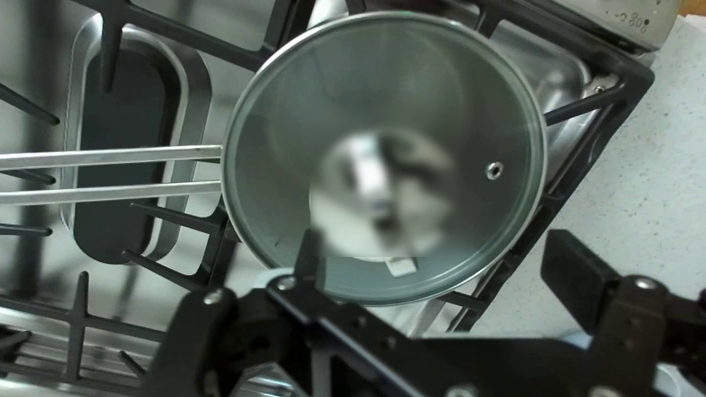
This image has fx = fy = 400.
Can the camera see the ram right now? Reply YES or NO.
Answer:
NO
Point to an oval burner, then give the depth in cm.
Answer:
(x=124, y=99), 33.6 cm
Depth reading at point (x=555, y=266)?
Answer:
about 15.0 cm
Give the pixel coordinates of a black grate.
Answer:
(x=193, y=34)
As seen in the photo, which lies farther from the camera: point (x=82, y=309) or point (x=331, y=214)?
Answer:
point (x=82, y=309)
